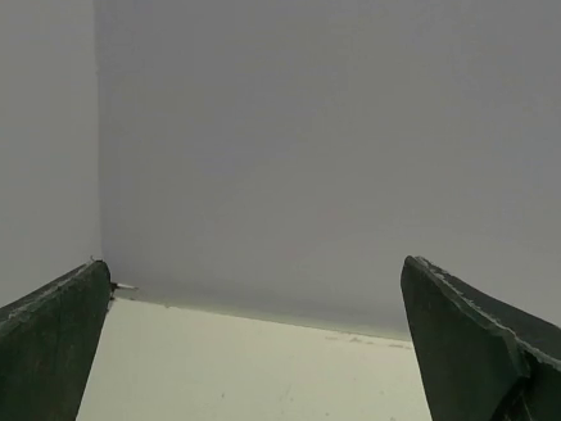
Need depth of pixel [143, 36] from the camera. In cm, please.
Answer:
67.1 cm
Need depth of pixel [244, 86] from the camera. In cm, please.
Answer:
69.4 cm
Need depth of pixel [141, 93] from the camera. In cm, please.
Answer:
71.3 cm
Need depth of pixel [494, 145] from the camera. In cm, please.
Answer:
70.9 cm
